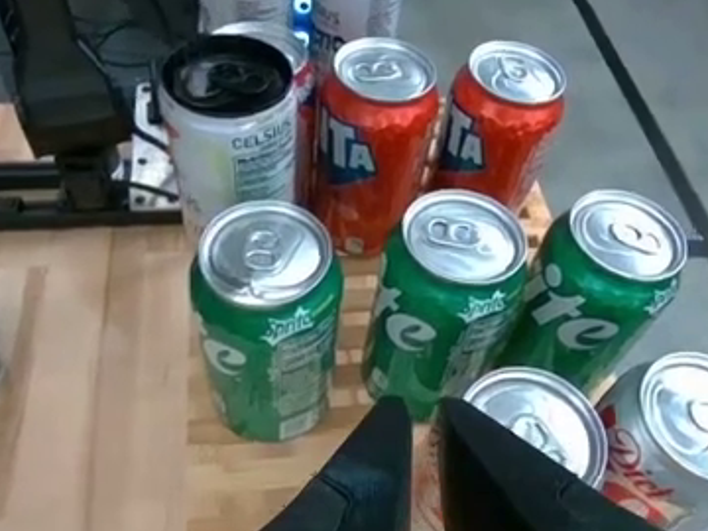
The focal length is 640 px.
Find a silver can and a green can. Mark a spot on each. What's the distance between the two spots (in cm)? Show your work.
Silver can: pixel (687, 413), depth ≈ 23.5 cm
Green can: pixel (268, 280), depth ≈ 24.6 cm
Difference in the image plane ≈ 16.4 cm
Depth difference = 24.6 - 23.5 = 1.1 cm
Straight-line distance = √(difference in the image plane² + depth difference²) = √(16.4² + 1.1²) = 16.4 cm
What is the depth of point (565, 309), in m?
0.29
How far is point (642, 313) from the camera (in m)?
0.28
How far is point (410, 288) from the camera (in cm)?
26.7
